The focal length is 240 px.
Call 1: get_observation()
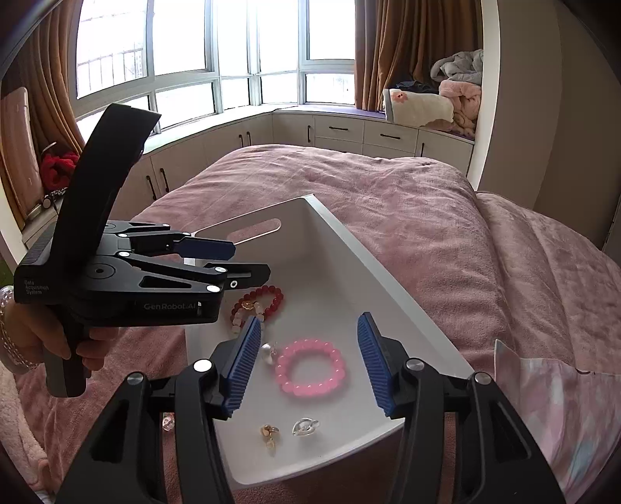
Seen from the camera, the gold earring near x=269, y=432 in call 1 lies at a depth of 18.7 cm.
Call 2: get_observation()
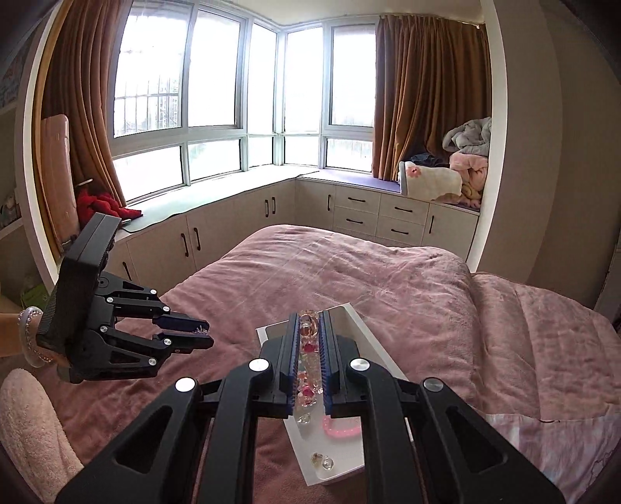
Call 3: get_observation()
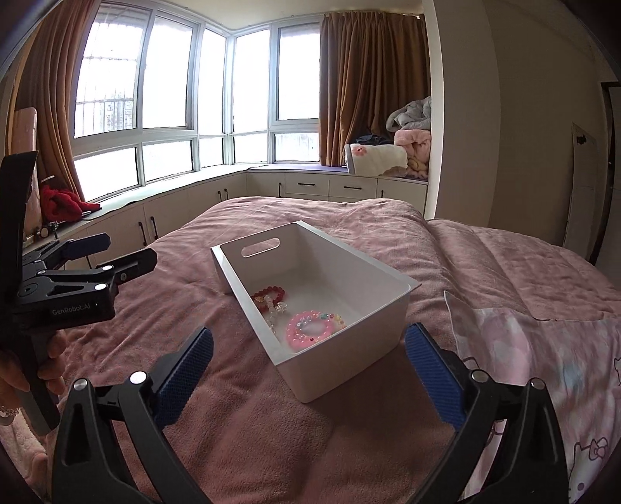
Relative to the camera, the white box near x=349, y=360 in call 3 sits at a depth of 23.4 cm.
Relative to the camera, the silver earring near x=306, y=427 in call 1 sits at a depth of 19.2 cm.
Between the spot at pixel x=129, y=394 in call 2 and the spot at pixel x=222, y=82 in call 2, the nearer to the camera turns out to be the spot at pixel x=129, y=394 in call 2.
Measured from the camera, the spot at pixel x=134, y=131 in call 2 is 111.1 cm away.
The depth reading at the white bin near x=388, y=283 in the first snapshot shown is 19.2 cm.
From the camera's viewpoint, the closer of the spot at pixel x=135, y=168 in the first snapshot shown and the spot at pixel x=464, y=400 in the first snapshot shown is the spot at pixel x=464, y=400 in the first snapshot shown.
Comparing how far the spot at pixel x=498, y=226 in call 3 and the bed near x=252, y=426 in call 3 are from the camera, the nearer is the bed near x=252, y=426 in call 3.
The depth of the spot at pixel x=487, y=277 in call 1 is 25.5 cm.
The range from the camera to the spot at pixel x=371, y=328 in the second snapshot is 50.8 cm.
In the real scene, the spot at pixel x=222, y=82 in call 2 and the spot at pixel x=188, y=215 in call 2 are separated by 142.9 cm, point to point.
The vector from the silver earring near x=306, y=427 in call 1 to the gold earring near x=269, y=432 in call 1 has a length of 3.7 cm.
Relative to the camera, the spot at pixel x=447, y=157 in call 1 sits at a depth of 123.2 cm.
